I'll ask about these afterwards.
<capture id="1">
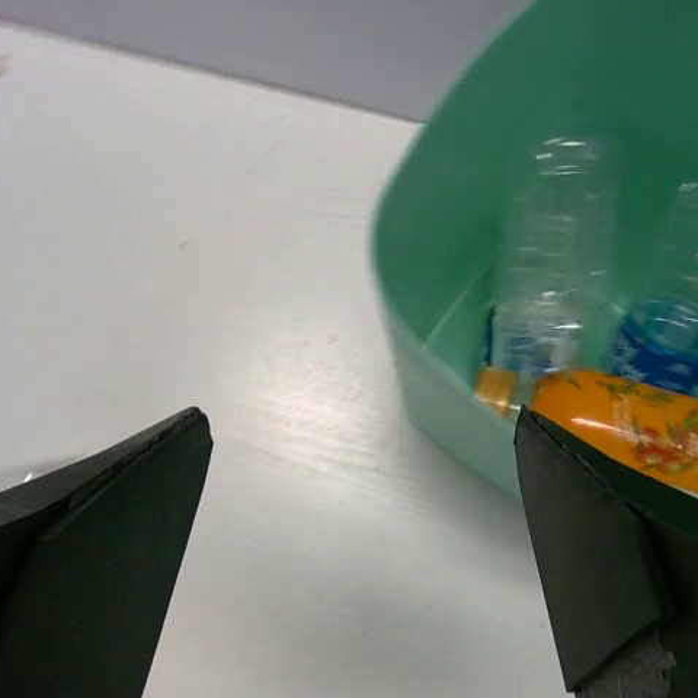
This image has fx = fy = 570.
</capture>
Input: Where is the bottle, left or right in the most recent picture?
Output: right
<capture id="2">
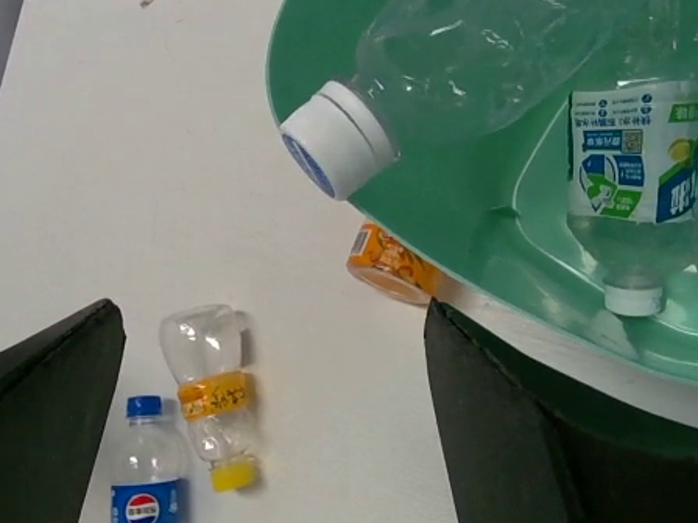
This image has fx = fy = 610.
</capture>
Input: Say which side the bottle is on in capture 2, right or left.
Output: left
